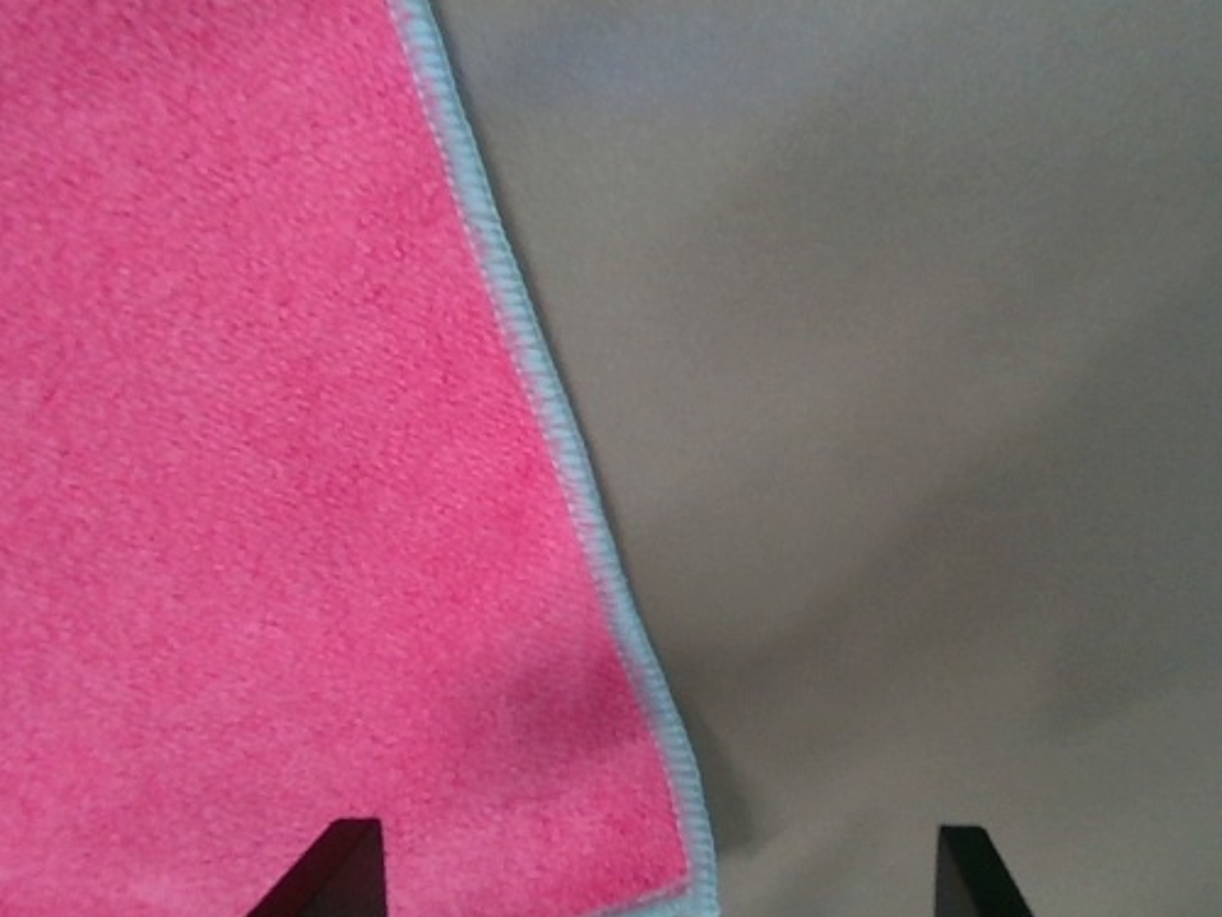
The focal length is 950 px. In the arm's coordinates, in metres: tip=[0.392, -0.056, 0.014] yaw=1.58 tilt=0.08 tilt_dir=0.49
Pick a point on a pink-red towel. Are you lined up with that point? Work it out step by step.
Pink-red towel: at (282, 575)
Going straight down, the gripper lands at: (671, 789)
Error right in the image: about -0.070 m
Error up in the image: about 0.045 m
Image right, in the arm's axes = (cos(yaw), sin(yaw)) = (cos(1.58), sin(1.58)) = (-0.009, 1.000)
Image up, in the arm's axes = (-sin(yaw), cos(yaw)) = (-1.000, -0.009)
Move = error right * image right + error up * image up = -0.070 * (-0.009, 1.000) + 0.045 * (-1.000, -0.009) = (-0.044, -0.070) m
Goal = tip + move = (0.392, -0.056) + (-0.044, -0.070) = (0.348, -0.126) m
Distance to move = sqrt((-0.044)^2 + (-0.070)^2) = 0.083 m
Lined up (within 0.02 m)? 0.083 >= 0.02, so no
